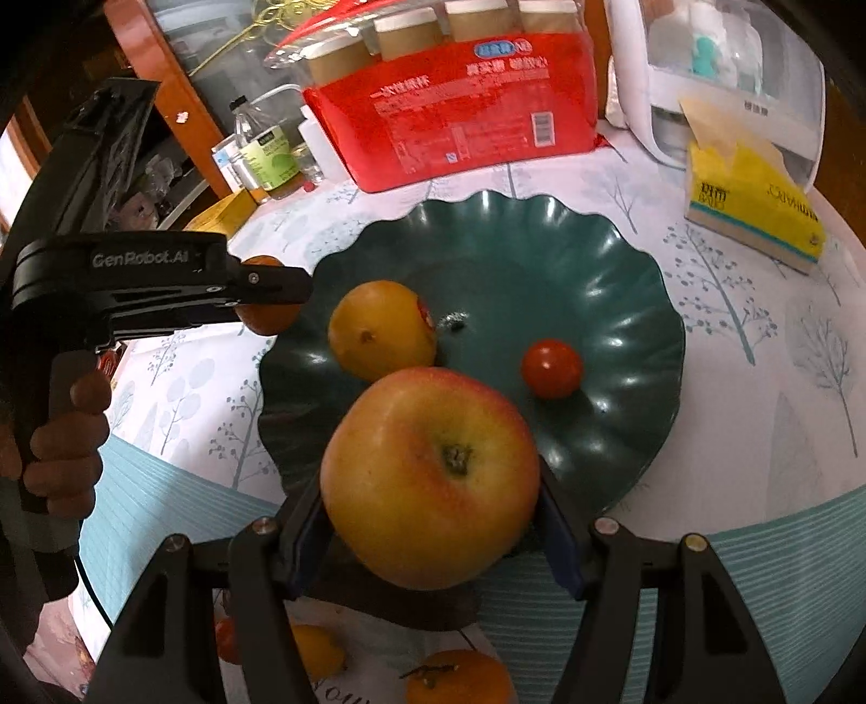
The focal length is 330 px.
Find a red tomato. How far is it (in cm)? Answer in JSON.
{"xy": [551, 367], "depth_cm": 13.5}
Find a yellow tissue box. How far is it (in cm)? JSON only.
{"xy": [223, 218], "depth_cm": 40.3}
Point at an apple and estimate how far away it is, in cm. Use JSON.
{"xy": [431, 477], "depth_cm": 7.8}
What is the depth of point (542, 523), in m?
0.090
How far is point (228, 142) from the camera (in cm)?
40.7
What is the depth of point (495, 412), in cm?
9.2
